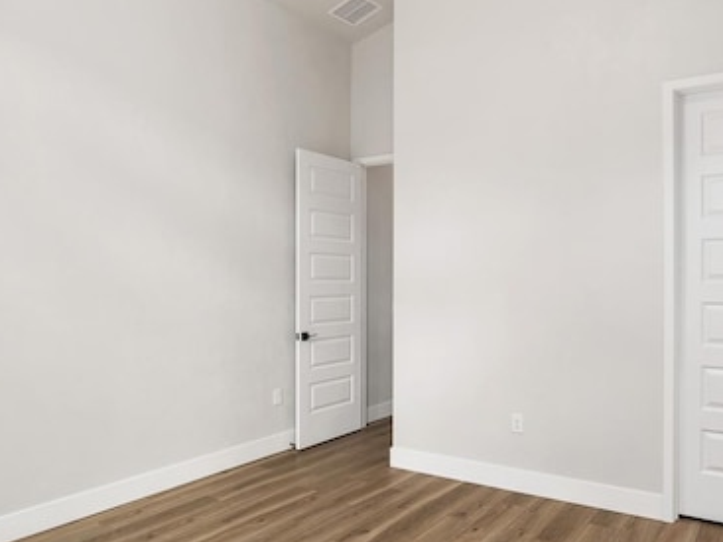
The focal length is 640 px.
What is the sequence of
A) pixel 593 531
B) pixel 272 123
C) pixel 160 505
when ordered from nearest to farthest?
pixel 593 531
pixel 160 505
pixel 272 123

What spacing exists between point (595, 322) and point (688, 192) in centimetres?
87

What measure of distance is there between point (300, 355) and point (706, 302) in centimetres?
282

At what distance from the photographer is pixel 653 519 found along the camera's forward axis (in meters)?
3.33

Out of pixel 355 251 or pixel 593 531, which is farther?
pixel 355 251

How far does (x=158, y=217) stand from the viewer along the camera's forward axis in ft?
13.2

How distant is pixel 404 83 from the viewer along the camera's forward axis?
438 cm

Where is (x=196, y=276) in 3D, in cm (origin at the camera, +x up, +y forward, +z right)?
(-4, 427, -106)

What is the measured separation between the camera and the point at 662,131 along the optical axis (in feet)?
11.0

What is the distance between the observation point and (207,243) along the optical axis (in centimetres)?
435

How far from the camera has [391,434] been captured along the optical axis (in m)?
5.26

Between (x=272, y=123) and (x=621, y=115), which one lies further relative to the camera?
(x=272, y=123)

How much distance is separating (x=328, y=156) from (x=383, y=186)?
3.45ft

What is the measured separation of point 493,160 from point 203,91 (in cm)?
196

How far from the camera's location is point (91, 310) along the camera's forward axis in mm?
3691

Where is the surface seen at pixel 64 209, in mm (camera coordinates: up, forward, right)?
(327, 3562, -1577)

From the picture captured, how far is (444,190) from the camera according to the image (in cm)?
419

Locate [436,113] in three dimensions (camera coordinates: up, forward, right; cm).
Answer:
(105, 423, 51)

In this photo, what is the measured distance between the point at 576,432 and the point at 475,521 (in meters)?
0.79

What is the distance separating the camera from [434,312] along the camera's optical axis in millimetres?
4231

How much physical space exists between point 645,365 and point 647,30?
1847 millimetres

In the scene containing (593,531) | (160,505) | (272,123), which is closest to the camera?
(593,531)

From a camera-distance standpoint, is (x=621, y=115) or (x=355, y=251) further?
(x=355, y=251)
